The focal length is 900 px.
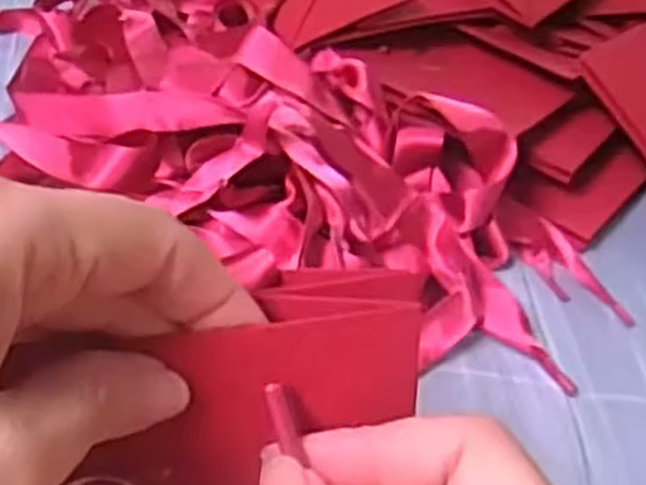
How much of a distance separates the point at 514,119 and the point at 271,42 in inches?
5.07

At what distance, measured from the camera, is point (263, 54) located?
41.1cm

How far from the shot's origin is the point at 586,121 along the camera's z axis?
0.473 meters

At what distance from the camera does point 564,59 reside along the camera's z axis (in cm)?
46.3

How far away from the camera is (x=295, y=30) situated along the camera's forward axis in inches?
17.21

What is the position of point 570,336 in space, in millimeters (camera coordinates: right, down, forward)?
(104, 40, 413)

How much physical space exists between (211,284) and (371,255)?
0.699ft

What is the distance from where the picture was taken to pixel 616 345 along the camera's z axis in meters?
0.415

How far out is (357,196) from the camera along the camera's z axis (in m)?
0.395

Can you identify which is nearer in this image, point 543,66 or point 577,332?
point 577,332

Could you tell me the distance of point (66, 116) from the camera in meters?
0.403

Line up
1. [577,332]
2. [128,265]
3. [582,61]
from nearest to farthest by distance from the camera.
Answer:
1. [128,265]
2. [577,332]
3. [582,61]

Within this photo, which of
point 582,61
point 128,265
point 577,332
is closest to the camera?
point 128,265

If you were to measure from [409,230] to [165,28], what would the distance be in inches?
6.41

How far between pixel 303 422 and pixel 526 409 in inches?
7.86

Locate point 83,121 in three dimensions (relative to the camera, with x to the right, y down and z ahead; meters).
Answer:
(-0.109, -0.055, 0.400)

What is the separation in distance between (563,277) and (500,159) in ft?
0.212

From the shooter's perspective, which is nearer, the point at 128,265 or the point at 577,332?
the point at 128,265

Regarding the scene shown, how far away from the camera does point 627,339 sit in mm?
418

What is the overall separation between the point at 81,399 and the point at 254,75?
268 mm

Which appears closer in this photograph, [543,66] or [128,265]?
[128,265]

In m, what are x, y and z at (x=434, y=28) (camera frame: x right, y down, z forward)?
(0.055, -0.109, 0.470)

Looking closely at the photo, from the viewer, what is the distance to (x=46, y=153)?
0.390 metres
